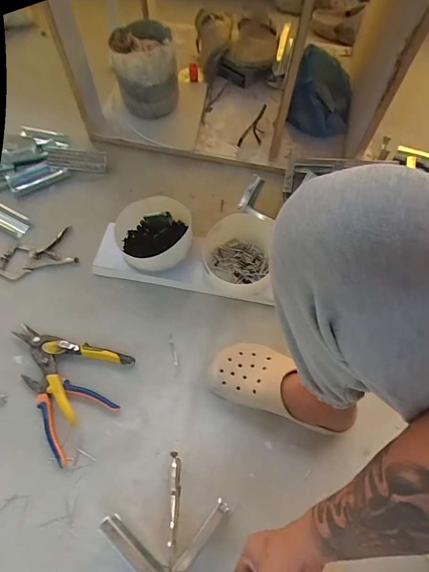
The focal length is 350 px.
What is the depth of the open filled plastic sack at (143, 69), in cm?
87.9
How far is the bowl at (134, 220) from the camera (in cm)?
72.8
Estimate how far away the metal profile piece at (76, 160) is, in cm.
87.3
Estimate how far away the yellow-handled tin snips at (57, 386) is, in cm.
63.0
